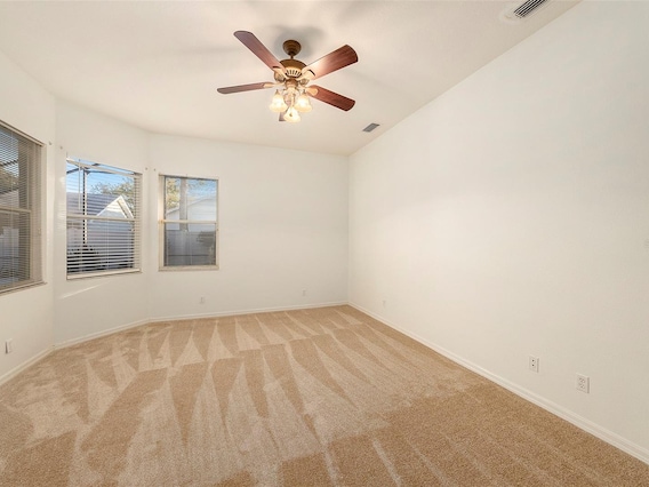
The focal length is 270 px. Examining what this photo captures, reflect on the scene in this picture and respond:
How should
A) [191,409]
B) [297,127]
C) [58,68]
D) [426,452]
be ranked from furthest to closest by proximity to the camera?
[297,127] → [58,68] → [191,409] → [426,452]

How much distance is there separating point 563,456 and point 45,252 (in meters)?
4.99

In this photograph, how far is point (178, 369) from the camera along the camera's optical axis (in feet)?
8.77

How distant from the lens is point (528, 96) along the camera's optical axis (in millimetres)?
2267

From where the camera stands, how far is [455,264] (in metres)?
2.96

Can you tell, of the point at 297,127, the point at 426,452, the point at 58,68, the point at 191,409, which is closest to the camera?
the point at 426,452

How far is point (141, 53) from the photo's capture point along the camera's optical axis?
2.35 meters

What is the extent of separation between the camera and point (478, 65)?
2.61 meters

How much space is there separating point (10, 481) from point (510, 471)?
9.13ft

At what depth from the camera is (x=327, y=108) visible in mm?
3375

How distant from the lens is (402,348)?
3259mm

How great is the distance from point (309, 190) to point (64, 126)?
3.49 meters

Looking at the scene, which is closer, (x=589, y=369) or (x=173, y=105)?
(x=589, y=369)

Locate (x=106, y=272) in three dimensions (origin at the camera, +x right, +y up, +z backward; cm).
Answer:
(-305, -41, -365)

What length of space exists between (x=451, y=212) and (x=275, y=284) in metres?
3.20

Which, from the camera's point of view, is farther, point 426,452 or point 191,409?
point 191,409

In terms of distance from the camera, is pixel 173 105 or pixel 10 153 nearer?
pixel 10 153

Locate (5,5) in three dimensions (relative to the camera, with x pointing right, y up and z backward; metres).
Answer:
(-2.30, 1.71, -1.86)

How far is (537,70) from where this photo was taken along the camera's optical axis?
2193 millimetres

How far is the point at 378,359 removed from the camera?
9.67 ft

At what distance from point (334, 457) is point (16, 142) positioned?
4.05m

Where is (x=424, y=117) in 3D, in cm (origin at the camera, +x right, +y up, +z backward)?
(126, 160, -339)

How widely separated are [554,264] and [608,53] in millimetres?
1466
